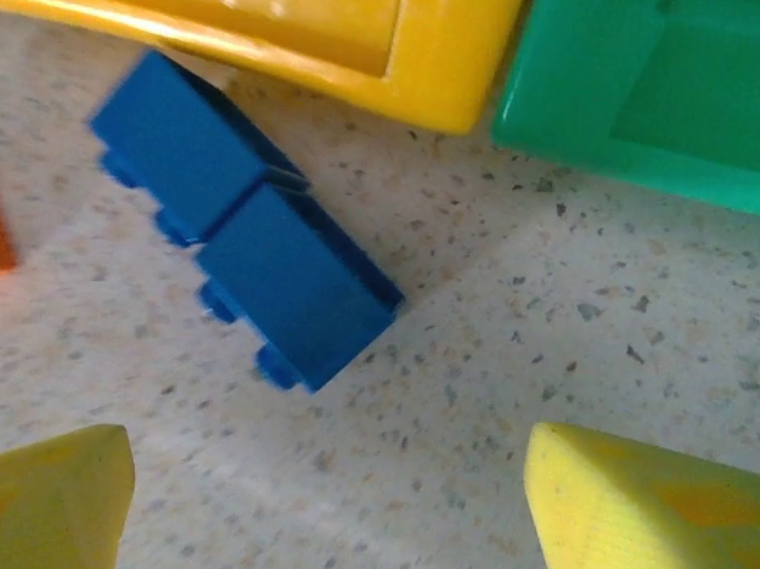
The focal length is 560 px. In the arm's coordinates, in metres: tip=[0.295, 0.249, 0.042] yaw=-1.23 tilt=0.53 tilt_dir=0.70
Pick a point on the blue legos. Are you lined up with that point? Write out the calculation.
Blue legos: at (245, 218)
Where the gripper would land: (354, 408)
Error right in the picture: about -0.014 m
Error up in the picture: about 0.039 m
Picture right, in the arm's axes = (cos(yaw), sin(yaw)) = (cos(-1.23), sin(-1.23)) = (0.334, -0.942)
Picture up, in the arm's axes = (-sin(yaw), cos(yaw)) = (0.942, 0.334)
Move = error right * picture right + error up * picture up = -0.014 * (0.334, -0.942) + 0.039 * (0.942, 0.334) = (0.032, 0.026) m
Target = tip + move = (0.295, 0.249) + (0.032, 0.026) = (0.327, 0.275) m
Distance to move = sqrt(0.032^2 + 0.026^2) = 0.041 m
Lined up (within 0.02 m)? 0.041 >= 0.02, so no
